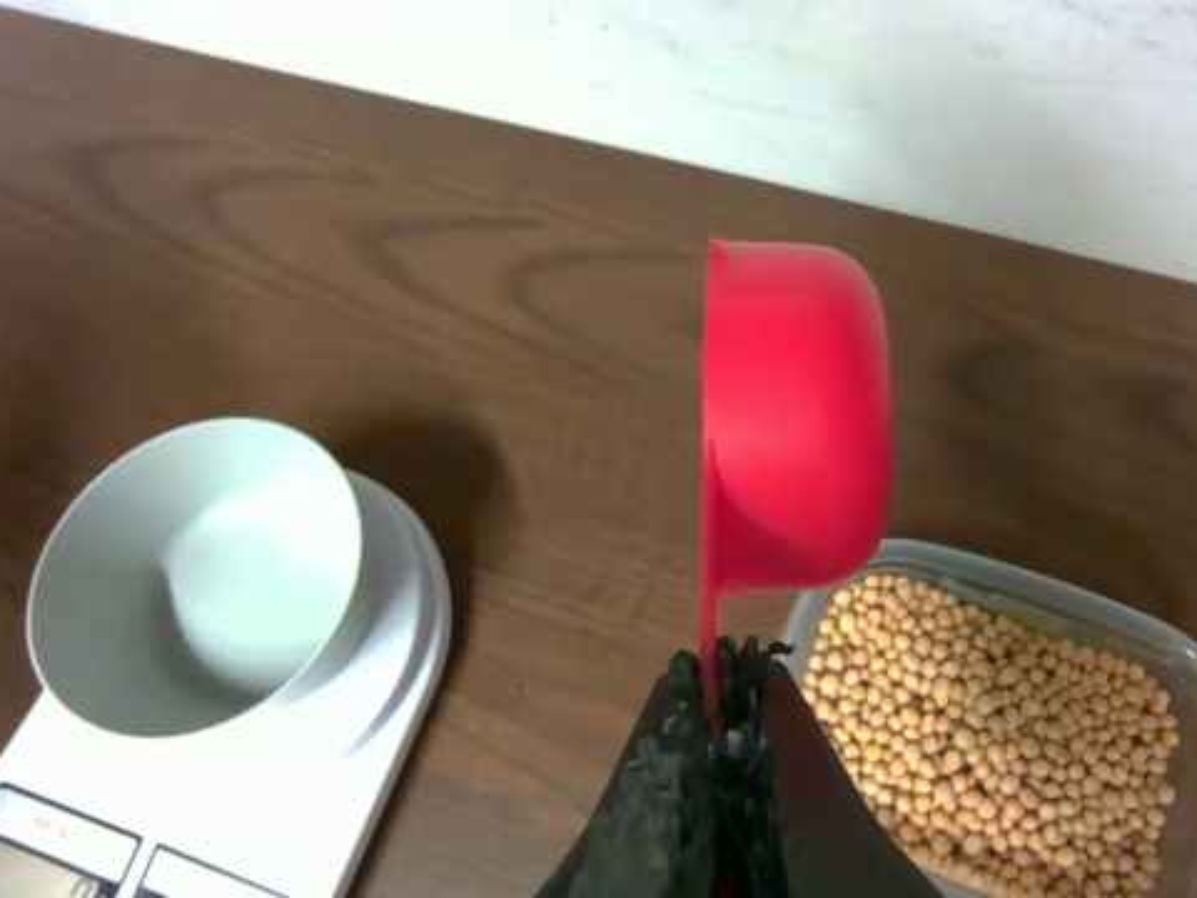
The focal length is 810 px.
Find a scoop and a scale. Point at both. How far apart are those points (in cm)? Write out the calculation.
Scoop: pixel (761, 477), depth ~ 9.9 cm
Scale: pixel (228, 811), depth ~ 31.4 cm
Offset in the image plane ~ 23.8 cm
Depth offset = 31.4 - 9.9 = 21.5 cm
Straight-line distance = sqrt(offset in the image plane**2 + depth offset**2) = sqrt(23.8**2 + 21.5**2) = 32.1 cm
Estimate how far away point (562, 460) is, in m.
0.403
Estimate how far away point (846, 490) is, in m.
0.100
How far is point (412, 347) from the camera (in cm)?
43.1
